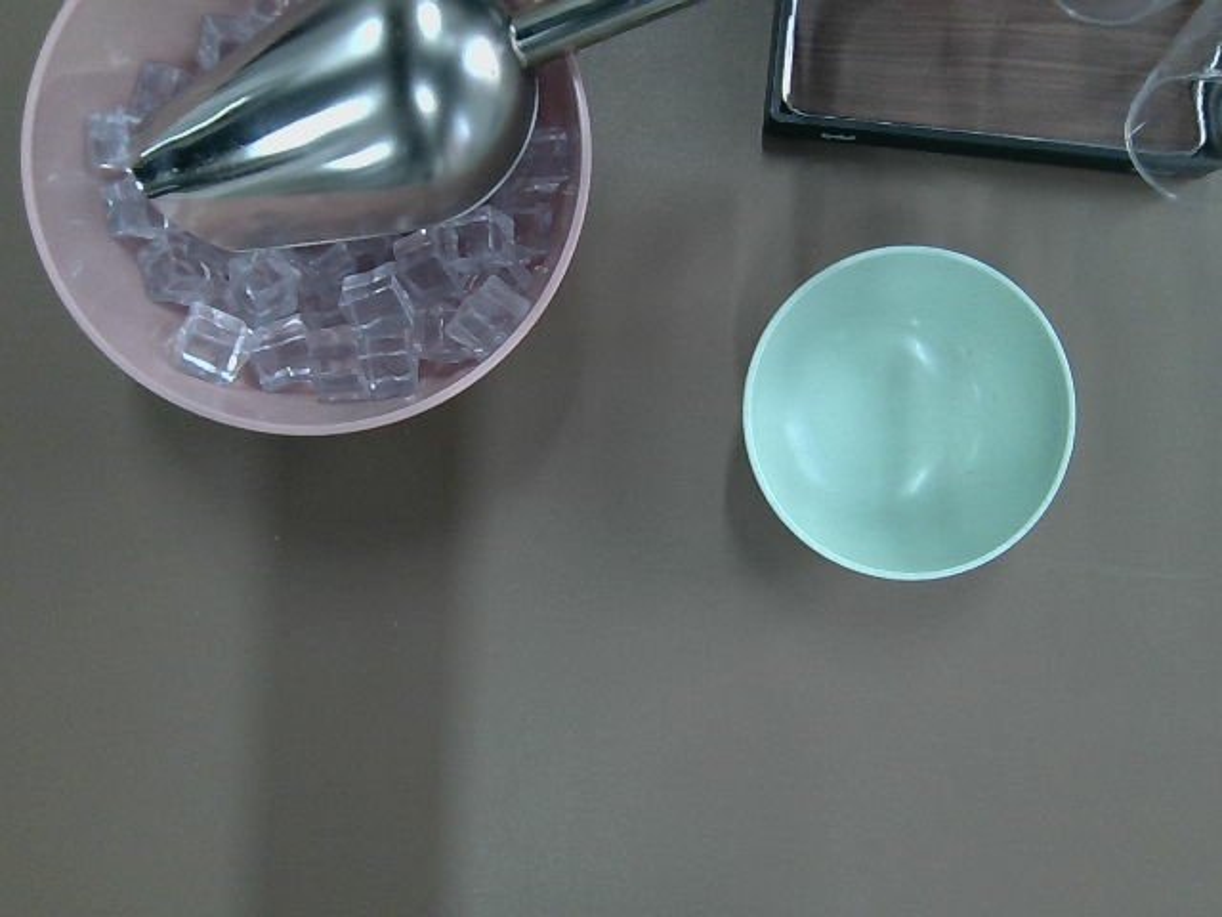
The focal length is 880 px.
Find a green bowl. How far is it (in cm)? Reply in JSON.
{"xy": [909, 396], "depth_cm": 40.6}
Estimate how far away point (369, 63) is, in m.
0.288
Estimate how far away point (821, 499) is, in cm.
39.6
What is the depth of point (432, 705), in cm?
40.5
